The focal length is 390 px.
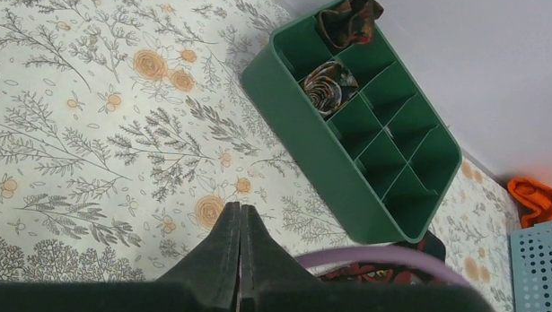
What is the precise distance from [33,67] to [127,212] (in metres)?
0.165

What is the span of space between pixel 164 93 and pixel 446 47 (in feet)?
1.532

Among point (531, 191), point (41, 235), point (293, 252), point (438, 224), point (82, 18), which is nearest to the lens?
point (41, 235)

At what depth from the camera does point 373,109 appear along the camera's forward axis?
0.640 metres

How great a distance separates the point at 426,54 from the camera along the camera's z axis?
66.2cm

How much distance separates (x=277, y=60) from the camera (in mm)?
436

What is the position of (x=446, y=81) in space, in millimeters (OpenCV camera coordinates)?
(298, -131, 700)

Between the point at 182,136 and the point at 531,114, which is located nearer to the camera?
the point at 182,136

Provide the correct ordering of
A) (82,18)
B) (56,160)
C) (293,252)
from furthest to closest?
(293,252)
(82,18)
(56,160)

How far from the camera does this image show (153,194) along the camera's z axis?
1.248ft

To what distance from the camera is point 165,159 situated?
1.318ft

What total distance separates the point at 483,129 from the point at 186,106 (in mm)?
606

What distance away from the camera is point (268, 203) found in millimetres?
463

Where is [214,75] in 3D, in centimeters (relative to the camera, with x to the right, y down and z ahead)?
(-7.8, -10.0, 48.0)

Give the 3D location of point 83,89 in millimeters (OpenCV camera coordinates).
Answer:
(-194, -67, 374)

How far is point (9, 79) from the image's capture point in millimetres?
335

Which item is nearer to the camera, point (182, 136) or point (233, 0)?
point (182, 136)

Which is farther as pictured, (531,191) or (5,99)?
(531,191)

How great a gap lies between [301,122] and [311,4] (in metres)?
0.263

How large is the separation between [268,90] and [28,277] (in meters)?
0.316

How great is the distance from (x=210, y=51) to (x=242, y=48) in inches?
2.13

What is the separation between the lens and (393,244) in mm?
563

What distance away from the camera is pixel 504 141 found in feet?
2.593
